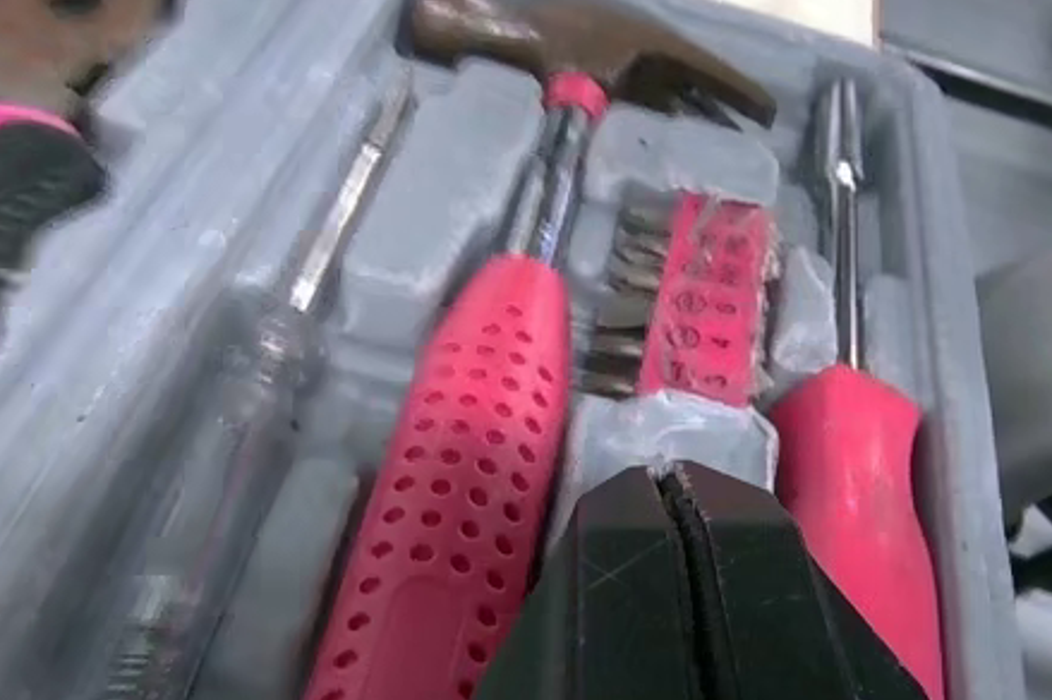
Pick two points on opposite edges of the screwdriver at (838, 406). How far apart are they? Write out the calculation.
Actual size ≈ 2.0 cm
Opposite edges: (771, 413), (909, 399)
Size in pixels = sqrt((909 - 771)^2 + (413 - 399)^2) = 139 px
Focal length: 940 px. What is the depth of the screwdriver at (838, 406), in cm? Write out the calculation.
Depth = focal length * actual size / size in pixels = 940 * 2.0 / 139 = 13.5 cm
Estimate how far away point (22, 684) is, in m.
0.092
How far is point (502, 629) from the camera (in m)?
0.103
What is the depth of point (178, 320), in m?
0.121
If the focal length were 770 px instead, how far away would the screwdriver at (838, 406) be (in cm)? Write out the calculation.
Depth = focal length * actual size / size in pixels = 770 * 2.0 / 139 = 11.1 cm
